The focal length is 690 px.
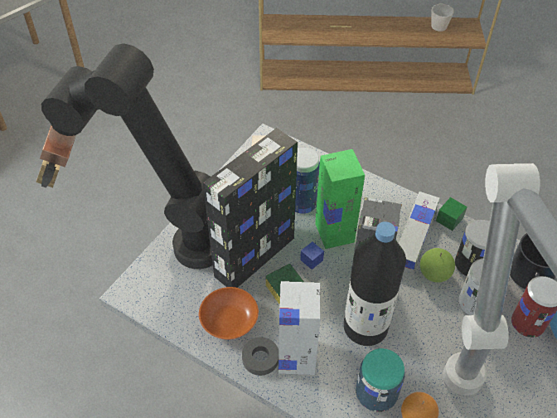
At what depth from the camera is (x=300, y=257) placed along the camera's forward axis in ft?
4.740

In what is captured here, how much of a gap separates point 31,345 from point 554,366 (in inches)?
60.19

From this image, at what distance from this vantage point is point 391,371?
3.880 feet

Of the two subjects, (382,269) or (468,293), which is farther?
(468,293)

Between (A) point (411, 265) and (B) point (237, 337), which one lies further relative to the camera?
(A) point (411, 265)

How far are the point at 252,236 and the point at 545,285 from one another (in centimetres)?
55.2

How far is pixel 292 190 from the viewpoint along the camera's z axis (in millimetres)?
1350

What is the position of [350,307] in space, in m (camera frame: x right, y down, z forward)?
(0.131, 0.180, 1.268)

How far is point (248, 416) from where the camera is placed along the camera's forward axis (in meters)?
1.994

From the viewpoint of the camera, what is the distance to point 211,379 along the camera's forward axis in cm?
206.6

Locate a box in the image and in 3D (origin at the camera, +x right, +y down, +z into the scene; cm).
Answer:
(298, 327), at (3.4, 19.6, 115.3)

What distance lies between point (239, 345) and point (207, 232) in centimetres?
23.3

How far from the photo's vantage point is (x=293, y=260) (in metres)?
1.452

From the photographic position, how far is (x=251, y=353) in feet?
4.249

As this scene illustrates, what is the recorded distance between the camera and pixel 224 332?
133.8cm

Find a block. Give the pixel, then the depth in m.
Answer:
(312, 255), 1.418 m

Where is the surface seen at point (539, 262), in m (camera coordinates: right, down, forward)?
(0.545, 0.112, 1.447)

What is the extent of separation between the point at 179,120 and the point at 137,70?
1.640 metres

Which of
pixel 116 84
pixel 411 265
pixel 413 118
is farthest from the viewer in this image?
pixel 413 118

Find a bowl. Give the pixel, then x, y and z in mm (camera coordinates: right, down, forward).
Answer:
[228,313], at (-99, 205, 1367)
